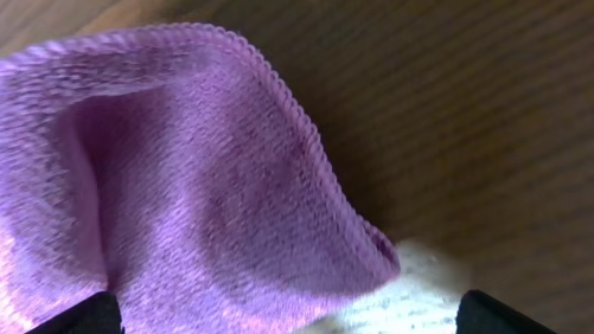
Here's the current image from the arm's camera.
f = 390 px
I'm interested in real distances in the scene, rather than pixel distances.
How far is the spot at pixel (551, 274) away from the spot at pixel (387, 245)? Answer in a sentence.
The distance from the spot at pixel (551, 274) to the spot at pixel (387, 245) is 1.6 inches.
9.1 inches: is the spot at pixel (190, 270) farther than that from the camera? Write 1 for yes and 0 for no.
0
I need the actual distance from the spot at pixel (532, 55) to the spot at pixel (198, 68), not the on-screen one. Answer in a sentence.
The spot at pixel (532, 55) and the spot at pixel (198, 68) sit about 3.4 inches from each other.
